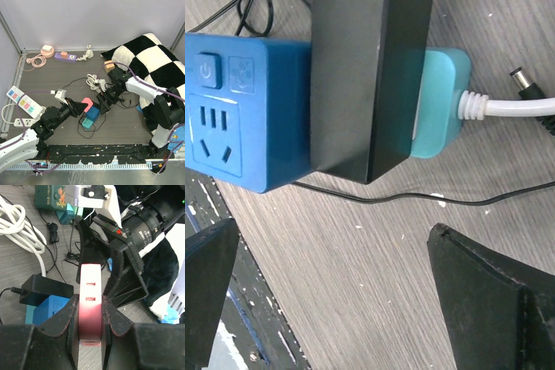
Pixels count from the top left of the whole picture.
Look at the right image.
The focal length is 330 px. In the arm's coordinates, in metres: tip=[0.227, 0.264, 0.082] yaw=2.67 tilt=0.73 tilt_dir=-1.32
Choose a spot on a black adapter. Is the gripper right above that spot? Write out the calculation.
Black adapter: pixel (371, 77)
Where the gripper would land: (391, 183)
Offset right in the picture ≈ 0.020 m, after correcting for the viewing angle (in raw pixels, the point is left of the landing spot)
Offset up in the picture ≈ 0.065 m
Picture right, in the arm's axes = (cos(yaw), sin(yaw)) = (cos(2.67), sin(2.67)) = (-0.891, 0.454)
Picture up, in the arm's axes = (-sin(yaw), cos(yaw)) = (-0.454, -0.891)
Move = offset right × picture right + offset up × picture up = 0.020 × (-0.891, 0.454) + 0.065 × (-0.454, -0.891) = (-0.047, -0.049) m
New position = tip + move = (0.227, 0.264) + (-0.047, -0.049) = (0.180, 0.215) m
Distance to move = √((-0.047)² + (-0.049)²) = 0.068 m
Lined up (within 0.02 m)? 0.068 ≥ 0.02, so no
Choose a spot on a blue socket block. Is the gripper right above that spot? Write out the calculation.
Blue socket block: pixel (223, 116)
Where the gripper would land: (391, 183)
Offset right in the picture ≈ -0.038 m
Offset up in the picture ≈ 0.049 m
Picture right, in the arm's axes = (cos(yaw), sin(yaw)) = (cos(2.67), sin(2.67)) = (-0.891, 0.454)
Picture up, in the arm's axes = (-sin(yaw), cos(yaw)) = (-0.454, -0.891)
Move = offset right × picture right + offset up × picture up = -0.038 × (-0.891, 0.454) + 0.049 × (-0.454, -0.891) = (0.012, -0.061) m
New position = tip + move = (0.227, 0.264) + (0.012, -0.061) = (0.239, 0.203) m
Distance to move = √(0.012² + (-0.061)²) = 0.062 m
Lined up (within 0.02 m)? 0.062 ≥ 0.02, so no
